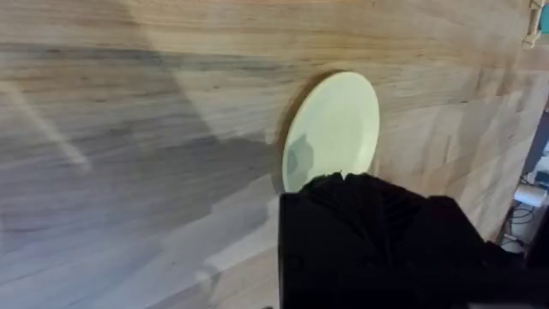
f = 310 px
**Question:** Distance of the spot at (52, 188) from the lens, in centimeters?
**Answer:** 13

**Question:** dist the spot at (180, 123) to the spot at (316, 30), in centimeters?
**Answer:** 11

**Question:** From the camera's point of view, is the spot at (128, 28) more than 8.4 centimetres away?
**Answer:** yes

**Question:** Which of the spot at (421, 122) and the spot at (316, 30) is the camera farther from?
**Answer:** spot at (421, 122)

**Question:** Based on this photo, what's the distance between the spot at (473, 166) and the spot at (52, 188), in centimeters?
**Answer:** 64

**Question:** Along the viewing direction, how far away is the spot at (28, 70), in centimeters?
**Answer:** 11

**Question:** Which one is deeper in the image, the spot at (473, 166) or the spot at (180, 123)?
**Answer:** spot at (473, 166)

